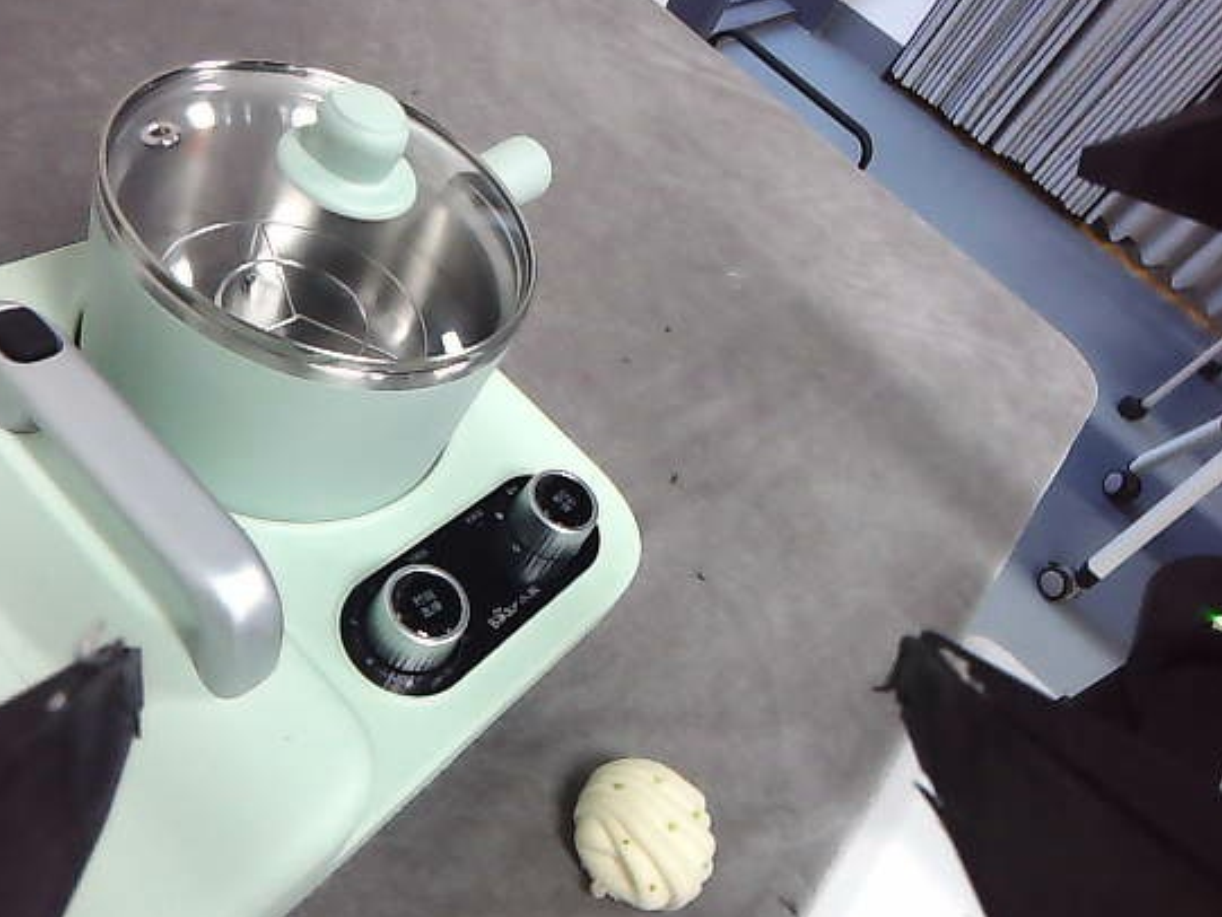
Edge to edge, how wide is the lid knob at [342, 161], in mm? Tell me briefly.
Measured across, the lid knob at [342, 161] comes to 42 millimeters.
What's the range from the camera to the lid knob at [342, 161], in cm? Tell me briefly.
Relative to the camera, the lid knob at [342, 161] sits at a depth of 34.1 centimeters.
